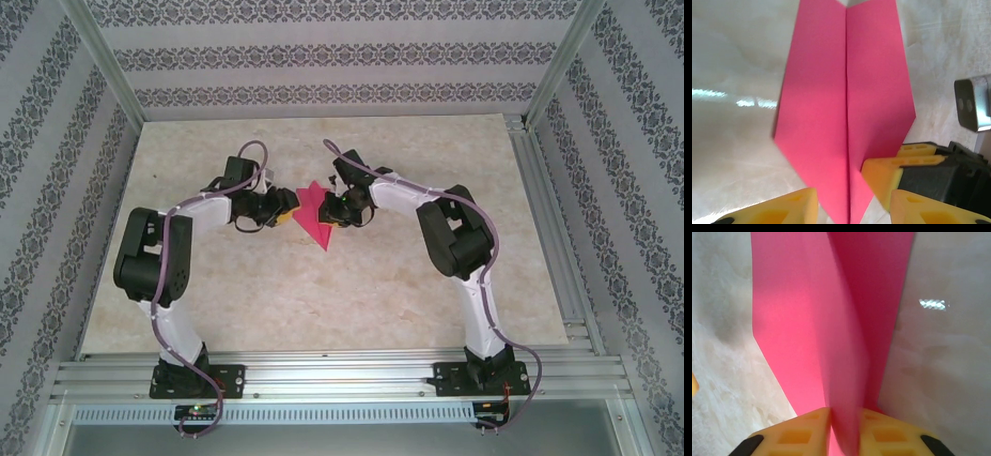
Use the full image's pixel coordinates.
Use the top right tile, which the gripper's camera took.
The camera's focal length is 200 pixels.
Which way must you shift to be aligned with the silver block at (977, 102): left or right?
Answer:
Right.
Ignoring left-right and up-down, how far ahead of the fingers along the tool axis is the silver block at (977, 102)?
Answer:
4.6 cm.
